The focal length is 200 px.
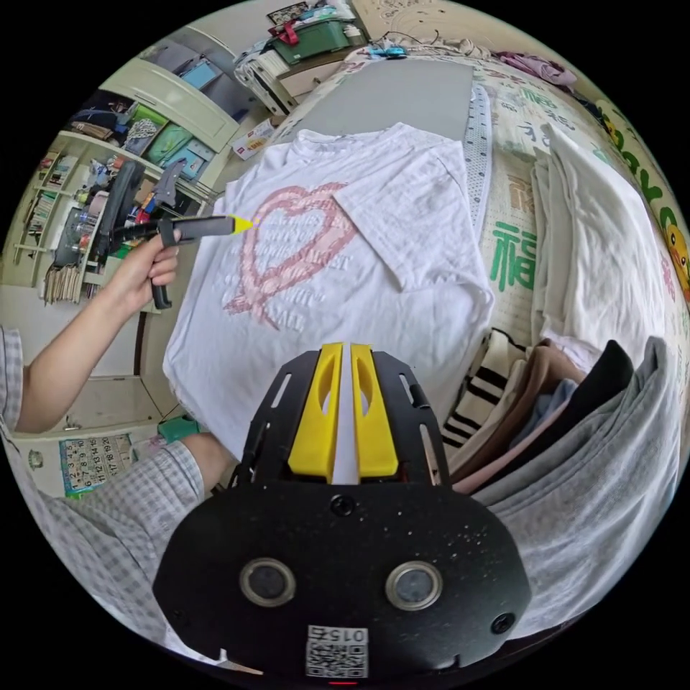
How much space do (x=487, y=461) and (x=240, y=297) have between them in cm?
44.9

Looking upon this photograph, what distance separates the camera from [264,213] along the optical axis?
1.100 feet

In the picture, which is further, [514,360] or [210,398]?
[210,398]

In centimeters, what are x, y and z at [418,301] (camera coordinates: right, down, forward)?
(8.9, -6.2, 23.5)

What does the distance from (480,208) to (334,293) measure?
0.25m

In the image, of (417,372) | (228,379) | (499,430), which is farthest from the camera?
(228,379)

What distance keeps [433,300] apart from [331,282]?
5.44 inches

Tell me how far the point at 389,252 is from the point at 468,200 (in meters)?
0.15

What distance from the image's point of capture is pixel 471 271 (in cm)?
21.6

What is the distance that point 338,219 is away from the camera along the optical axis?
27.6 cm

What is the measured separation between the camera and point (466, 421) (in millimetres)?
204

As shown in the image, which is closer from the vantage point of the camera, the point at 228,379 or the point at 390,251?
the point at 390,251

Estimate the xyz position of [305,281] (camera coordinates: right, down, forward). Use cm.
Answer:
(-6.0, -10.6, 28.9)

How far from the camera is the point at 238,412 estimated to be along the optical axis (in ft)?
1.08

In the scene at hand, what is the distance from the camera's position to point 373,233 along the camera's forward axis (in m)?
0.26

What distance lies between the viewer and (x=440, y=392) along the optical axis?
0.22 metres

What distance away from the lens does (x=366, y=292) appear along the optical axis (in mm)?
257

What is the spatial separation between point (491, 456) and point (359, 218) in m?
0.35

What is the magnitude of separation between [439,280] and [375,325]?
0.10 meters

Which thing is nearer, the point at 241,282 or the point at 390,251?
the point at 390,251

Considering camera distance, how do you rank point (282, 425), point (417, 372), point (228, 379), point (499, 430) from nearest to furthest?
point (282, 425) < point (499, 430) < point (417, 372) < point (228, 379)

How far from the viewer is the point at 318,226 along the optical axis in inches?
11.34

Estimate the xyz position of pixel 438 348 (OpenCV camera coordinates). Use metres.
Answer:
(0.110, -0.005, 0.226)
